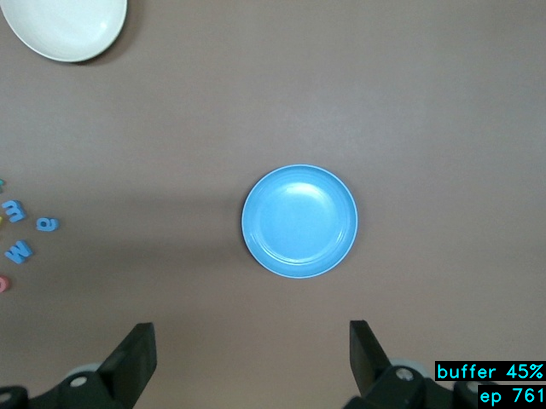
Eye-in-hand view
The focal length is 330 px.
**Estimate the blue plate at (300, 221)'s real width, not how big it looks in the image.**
~19.6 centimeters

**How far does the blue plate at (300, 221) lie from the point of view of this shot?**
~57.8 centimeters

